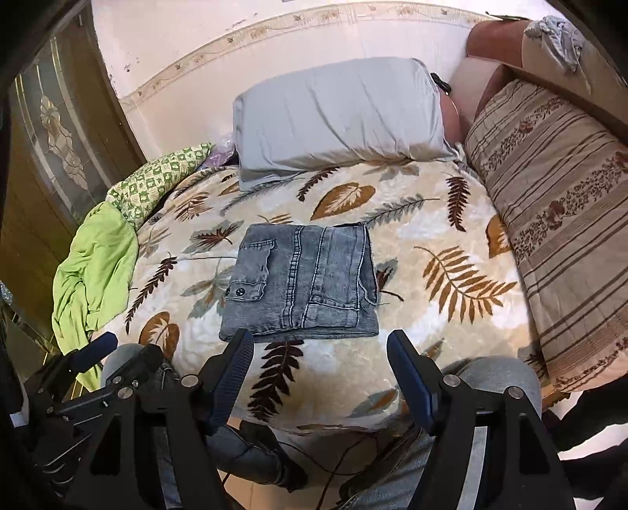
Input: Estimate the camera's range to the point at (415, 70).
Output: Around 53.3 centimeters.
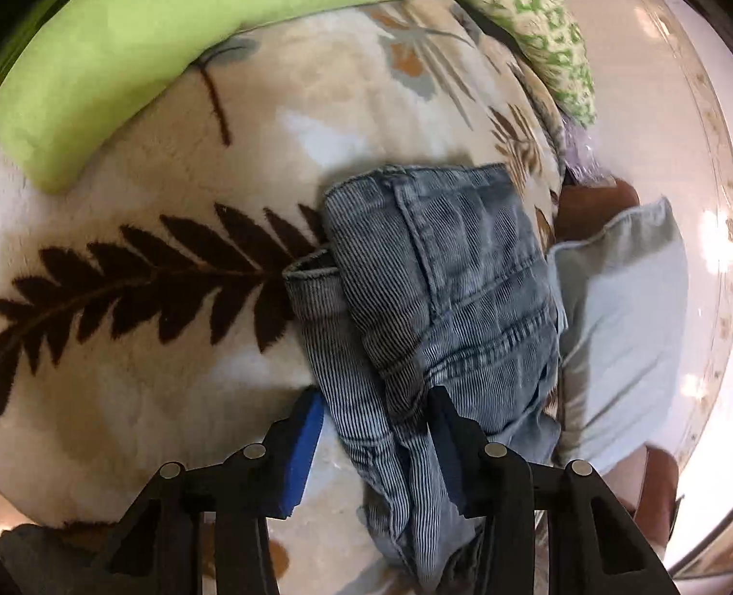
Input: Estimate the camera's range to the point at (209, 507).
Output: Around 5.6 centimeters.
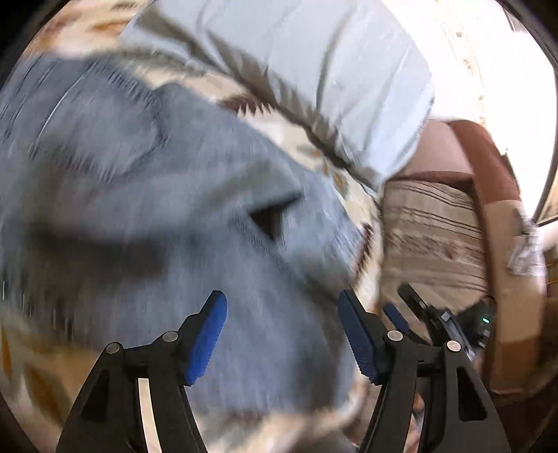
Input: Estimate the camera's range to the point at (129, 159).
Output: Around 17.4 centimeters.
